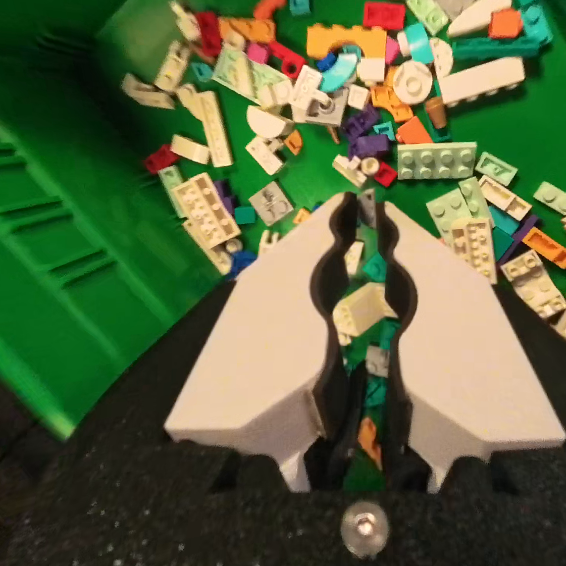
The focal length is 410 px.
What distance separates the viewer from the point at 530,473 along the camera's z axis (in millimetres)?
56

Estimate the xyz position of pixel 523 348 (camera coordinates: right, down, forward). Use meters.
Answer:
(0.047, 0.013, 0.072)

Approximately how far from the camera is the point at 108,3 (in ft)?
0.59

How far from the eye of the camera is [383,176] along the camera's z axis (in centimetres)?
17.2

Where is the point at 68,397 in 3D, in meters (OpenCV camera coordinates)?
(-0.061, 0.033, 0.142)

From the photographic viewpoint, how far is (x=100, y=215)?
0.18 m

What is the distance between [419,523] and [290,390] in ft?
0.10

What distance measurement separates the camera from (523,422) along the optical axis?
0.06 m

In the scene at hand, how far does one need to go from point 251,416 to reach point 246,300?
0.098 feet

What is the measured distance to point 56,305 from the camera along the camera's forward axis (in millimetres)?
152

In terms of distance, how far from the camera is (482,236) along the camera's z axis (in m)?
0.16

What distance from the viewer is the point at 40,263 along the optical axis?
0.15 m

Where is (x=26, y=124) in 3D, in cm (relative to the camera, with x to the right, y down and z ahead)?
(-9.6, -6.3, 17.6)

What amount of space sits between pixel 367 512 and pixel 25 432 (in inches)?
69.57

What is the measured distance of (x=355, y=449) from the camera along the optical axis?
0.22 meters
